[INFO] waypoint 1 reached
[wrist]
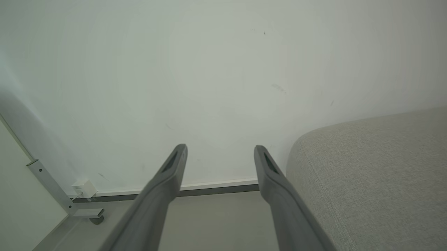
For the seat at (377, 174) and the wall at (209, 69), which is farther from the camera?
the wall
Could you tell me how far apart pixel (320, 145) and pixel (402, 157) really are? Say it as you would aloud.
fourteen centimetres
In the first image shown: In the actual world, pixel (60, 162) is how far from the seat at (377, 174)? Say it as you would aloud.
one hundred twenty-six centimetres
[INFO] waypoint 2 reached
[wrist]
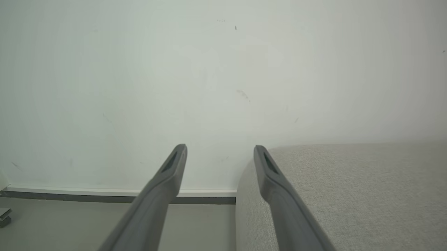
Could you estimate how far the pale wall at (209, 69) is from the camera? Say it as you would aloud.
forty-five centimetres
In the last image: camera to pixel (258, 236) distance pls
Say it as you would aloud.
twenty-five centimetres
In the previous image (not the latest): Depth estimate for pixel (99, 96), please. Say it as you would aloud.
sixty-five centimetres
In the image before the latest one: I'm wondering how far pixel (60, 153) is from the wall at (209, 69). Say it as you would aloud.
eighty-nine centimetres
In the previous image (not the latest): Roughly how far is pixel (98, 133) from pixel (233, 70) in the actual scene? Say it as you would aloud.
sixty-four centimetres
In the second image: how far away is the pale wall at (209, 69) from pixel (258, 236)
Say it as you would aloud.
forty centimetres
